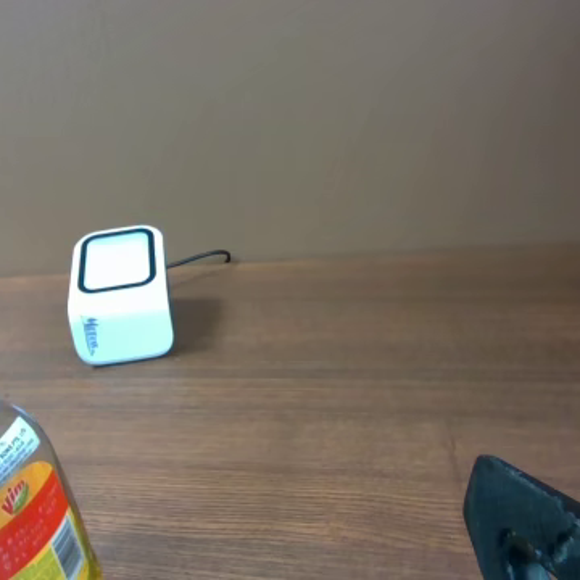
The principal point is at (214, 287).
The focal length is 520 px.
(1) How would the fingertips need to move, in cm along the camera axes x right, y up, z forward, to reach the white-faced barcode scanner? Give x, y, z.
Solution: (-8.1, 1.1, 35.8)
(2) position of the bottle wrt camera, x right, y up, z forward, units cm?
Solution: (-7.4, -9.3, 20.0)
